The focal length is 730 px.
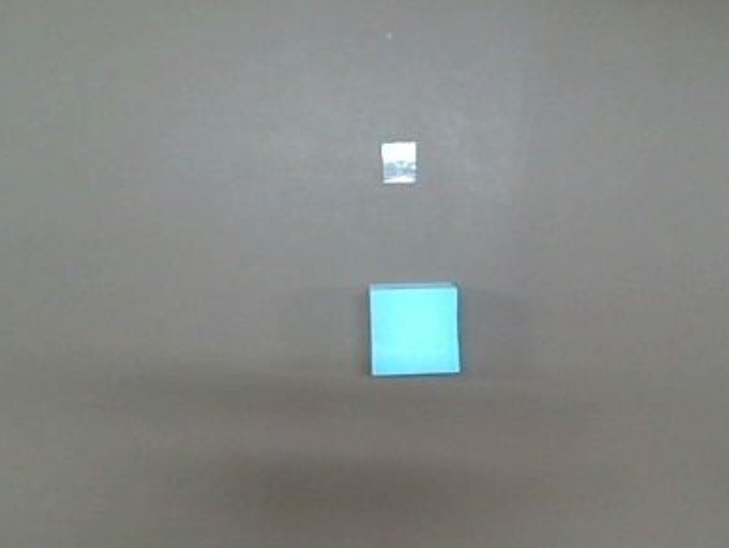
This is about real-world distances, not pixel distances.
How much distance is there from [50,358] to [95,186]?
0.138 metres

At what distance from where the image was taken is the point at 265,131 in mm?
565

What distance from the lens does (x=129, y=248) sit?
568 millimetres

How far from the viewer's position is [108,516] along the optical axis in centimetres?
57.5

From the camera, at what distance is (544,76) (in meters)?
0.563

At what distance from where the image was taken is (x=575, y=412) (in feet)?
1.879

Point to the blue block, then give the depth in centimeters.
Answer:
[414,329], 51.6 centimeters

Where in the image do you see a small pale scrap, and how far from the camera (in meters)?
[403, 161], 0.566 meters

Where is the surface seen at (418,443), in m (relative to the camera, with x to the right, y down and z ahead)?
(0.043, 0.134, 0.574)

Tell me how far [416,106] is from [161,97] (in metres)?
0.194

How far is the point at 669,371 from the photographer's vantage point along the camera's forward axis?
1.875ft

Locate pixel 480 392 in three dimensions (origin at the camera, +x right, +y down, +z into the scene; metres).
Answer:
(0.092, 0.093, 0.572)

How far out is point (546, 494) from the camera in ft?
1.886

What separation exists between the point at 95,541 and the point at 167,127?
0.330 m

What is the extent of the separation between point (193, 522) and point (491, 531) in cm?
23.8

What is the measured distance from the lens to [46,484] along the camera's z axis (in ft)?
1.886
